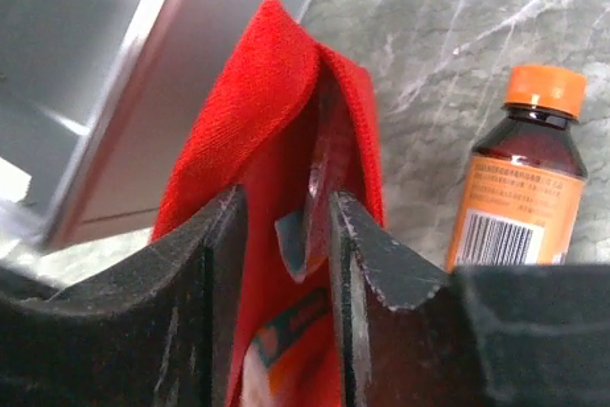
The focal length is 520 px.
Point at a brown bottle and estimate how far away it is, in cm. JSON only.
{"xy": [527, 175], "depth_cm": 19.0}
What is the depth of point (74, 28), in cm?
28.3
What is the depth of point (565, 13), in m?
0.229
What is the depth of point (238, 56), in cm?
12.4
